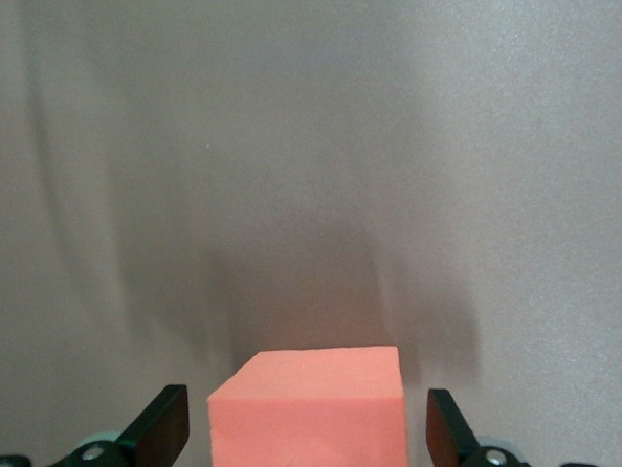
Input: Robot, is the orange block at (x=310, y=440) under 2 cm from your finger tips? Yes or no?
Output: no
